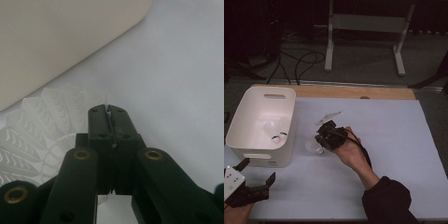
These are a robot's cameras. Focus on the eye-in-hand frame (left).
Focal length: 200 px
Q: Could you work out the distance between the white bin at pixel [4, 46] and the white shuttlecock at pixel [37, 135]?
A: 71 mm
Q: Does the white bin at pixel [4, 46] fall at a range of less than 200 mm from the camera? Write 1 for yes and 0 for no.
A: 1
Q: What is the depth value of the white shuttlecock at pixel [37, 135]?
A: 156 mm
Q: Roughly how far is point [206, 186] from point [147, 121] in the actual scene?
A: 75 mm
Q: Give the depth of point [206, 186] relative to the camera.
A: 190 mm
